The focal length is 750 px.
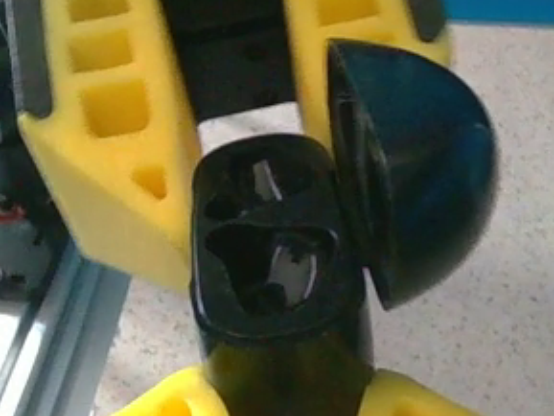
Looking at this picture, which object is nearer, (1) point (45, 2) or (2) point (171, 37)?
(1) point (45, 2)

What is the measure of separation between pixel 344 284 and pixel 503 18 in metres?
0.693

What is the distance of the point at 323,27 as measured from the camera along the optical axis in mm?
125

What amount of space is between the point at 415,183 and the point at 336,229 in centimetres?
1.4

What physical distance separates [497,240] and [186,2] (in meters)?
0.387

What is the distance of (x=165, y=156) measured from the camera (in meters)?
0.116

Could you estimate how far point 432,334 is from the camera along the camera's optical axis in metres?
0.459

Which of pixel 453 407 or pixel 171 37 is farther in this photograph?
pixel 171 37

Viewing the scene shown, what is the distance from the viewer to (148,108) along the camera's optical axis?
0.122m

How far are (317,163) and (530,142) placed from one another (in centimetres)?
50.6

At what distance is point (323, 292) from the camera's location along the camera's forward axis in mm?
84

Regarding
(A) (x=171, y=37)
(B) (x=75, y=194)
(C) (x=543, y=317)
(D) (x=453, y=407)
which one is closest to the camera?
(D) (x=453, y=407)

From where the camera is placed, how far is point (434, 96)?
0.280ft

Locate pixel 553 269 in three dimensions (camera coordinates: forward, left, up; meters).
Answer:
(0.489, -0.179, -0.039)

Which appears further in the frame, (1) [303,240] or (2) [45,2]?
(2) [45,2]

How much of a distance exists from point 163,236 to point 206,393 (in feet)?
0.106

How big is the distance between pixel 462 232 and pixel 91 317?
1.395 ft

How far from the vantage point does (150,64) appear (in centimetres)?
12.4

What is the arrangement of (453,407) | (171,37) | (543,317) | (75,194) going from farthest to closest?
(543,317) → (171,37) → (75,194) → (453,407)

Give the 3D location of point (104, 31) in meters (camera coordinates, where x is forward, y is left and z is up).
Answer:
(0.127, 0.030, 0.030)

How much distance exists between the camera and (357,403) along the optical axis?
0.291 feet

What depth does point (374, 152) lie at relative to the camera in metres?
0.085

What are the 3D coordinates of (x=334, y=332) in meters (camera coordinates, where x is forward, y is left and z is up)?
(0.082, -0.006, -0.013)
